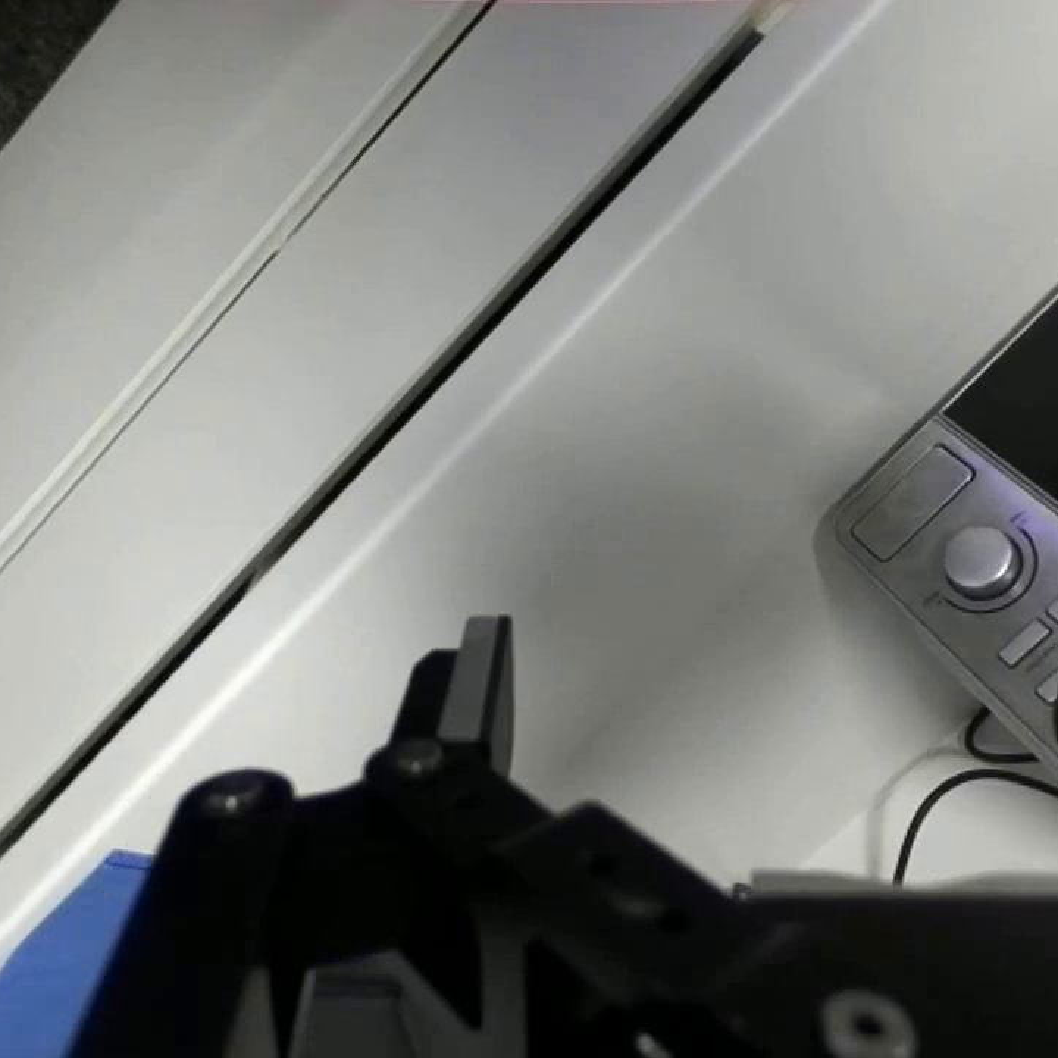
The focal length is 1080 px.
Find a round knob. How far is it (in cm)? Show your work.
Location: (980, 553)
Edge pixels: (944, 563), (1021, 563)
Span in pixels = 1021 - 944 = 77 px
Real span ~ 3.2 cm
Depth = focal length * real span / span in pixels = 1080 * 3.2 / 77 = 44.9 cm
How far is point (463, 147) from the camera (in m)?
0.52
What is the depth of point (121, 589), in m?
0.53
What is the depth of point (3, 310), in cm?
80.3
